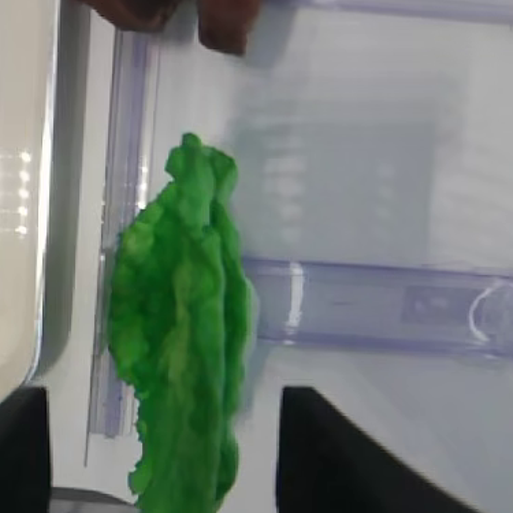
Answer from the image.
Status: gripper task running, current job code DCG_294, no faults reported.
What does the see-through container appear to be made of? Clear plastic
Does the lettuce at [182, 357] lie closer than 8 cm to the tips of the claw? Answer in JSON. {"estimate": true}
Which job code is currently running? DCG_294
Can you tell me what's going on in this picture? A ruffled green leaf, looking like lettuce, lies near clear plastic containers, with dark gripper fingers at the bottom edge and something brown at the top.
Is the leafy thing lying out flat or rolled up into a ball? It is stretched out lengthwise with ruffled edges, not rolled into a ball.
